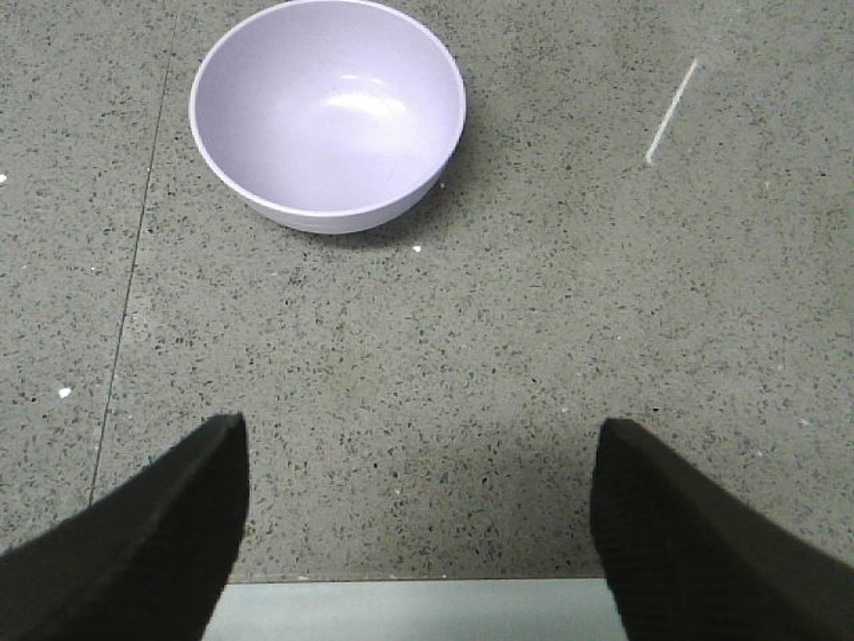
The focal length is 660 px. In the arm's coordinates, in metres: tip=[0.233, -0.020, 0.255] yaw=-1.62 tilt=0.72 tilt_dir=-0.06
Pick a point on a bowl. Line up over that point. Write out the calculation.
Bowl: pixel (327, 103)
Spot straight below the gripper: (410, 509)
Error right in the picture ~ -0.051 m
Error up in the picture ~ 0.218 m
Picture right, in the arm's axes = (cos(yaw), sin(yaw)) = (cos(-1.62), sin(-1.62)) = (-0.049, -0.999)
Picture up, in the arm's axes = (-sin(yaw), cos(yaw)) = (0.999, -0.049)
Move = error right * picture right + error up * picture up = -0.051 * (-0.049, -0.999) + 0.218 * (0.999, -0.049) = (0.220, 0.040) m
Target = tip + move = (0.233, -0.020) + (0.220, 0.040) = (0.453, 0.020) m
Distance to move = sqrt(0.220**2 + 0.040**2) = 0.224 m
Lined up before moving (within 0.02 m)? 0.224 >= 0.02, so no
